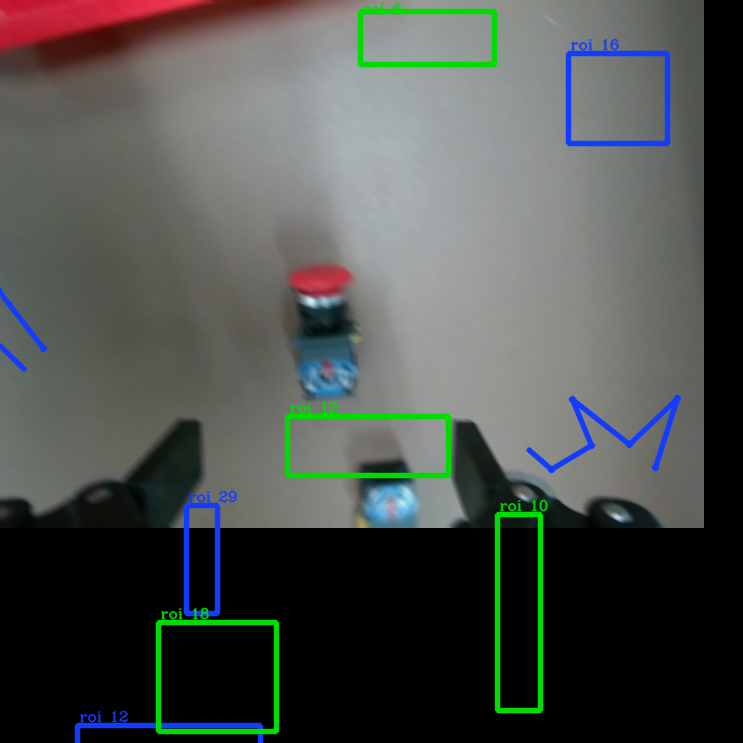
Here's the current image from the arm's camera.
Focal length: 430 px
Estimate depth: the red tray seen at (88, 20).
roughly 21.6 cm
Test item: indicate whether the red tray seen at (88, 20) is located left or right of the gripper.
left
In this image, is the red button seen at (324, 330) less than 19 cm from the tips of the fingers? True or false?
true
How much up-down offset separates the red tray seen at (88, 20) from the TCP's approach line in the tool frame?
18.4 cm up
